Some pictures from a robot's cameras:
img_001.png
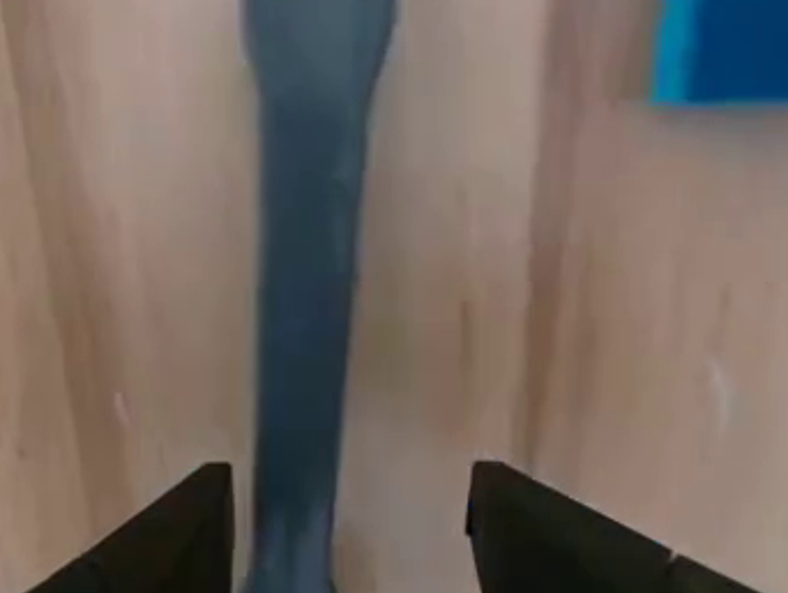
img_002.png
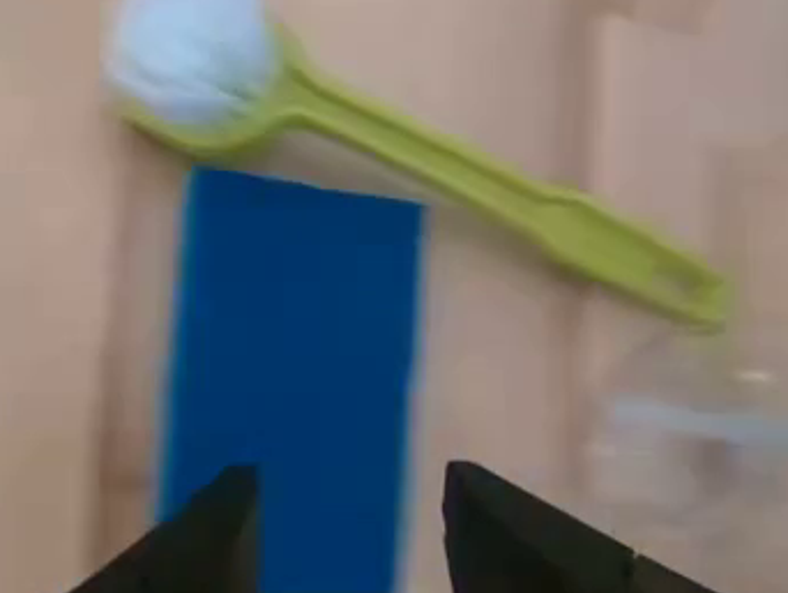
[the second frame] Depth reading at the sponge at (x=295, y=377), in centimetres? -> Estimated at 18.6cm.
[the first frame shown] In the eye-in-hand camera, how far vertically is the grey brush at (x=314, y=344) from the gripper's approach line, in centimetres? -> Estimate: 1.9cm up.
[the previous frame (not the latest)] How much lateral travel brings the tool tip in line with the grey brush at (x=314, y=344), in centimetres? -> 0.6cm left, roughly.
